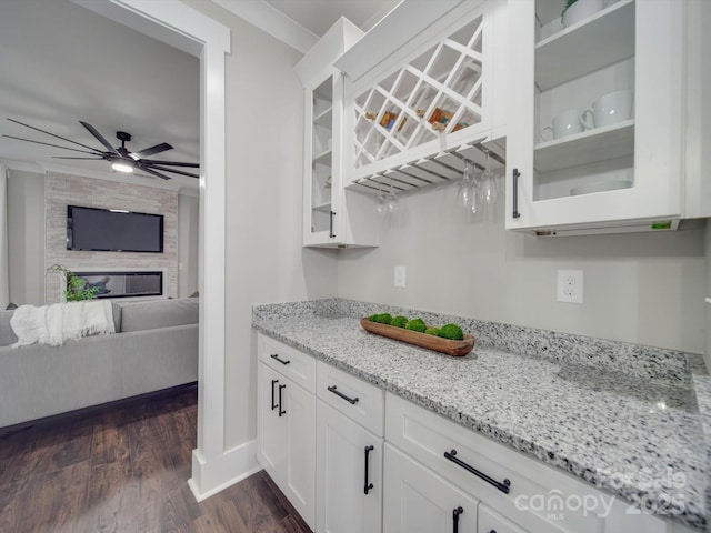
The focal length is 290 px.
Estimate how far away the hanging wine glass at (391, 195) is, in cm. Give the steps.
Opposite edges: (391, 181), (391, 212)
Actual size ≈ 15.8 cm
Size in pixels = 212 − 181 = 31 px
Distance = focal length × actual size ÷ size in pixels = 290 × 15.8 ÷ 31 = 147.8 cm
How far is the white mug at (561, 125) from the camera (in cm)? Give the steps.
Opposite edges: (540, 131), (581, 119)
Actual size ≈ 13.1 cm
Size in pixels = √((581 − 540)² + (131 − 119)²) = 43 px
Distance = focal length × actual size ÷ size in pixels = 290 × 13.1 ÷ 43 = 88.3 cm
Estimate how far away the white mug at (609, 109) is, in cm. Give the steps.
Opposite edges: (580, 116), (633, 104)
Actual size ≈ 14.9 cm
Size in pixels = √((633 − 580)² + (116 − 104)²) = 54 px
Distance = focal length × actual size ÷ size in pixels = 290 × 14.9 ÷ 54 = 80.0 cm
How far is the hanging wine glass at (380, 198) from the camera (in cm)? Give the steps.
Opposite edges: (379, 184), (379, 213)
Actual size ≈ 14.8 cm
Size in pixels = 213 − 184 = 29 px
Distance = focal length × actual size ÷ size in pixels = 290 × 14.8 ÷ 29 = 148.0 cm
